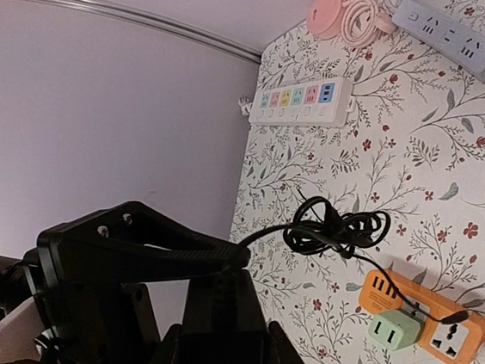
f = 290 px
If a spotlight sweeping sideways lit the white power strip at (322,101) first and then the orange power strip at (454,344), which way was it moving, left or right?
=> right
If I widen the canvas only on the side opposite where the white power strip at (322,101) lies relative to the gripper, do I extend the left or right edge?
=> left
If the items were numbered upward starting from the bottom of the picture, which of the orange power strip at (454,344) or the white power strip at (322,101) gets the smaller number?
=> the orange power strip
If the green plug swapped spots with whatever lies at the centre of the frame, would the green plug head right or left?
=> left
A robot ignoring depth compares the image sizes of the white power strip at (322,101) and the green plug. Would it overestimate or underestimate the true size of the green plug relative to the white power strip at (322,101)?
=> overestimate
To bring the orange power strip at (454,344) to the middle of the view, should the viewport pan right or left?
=> right
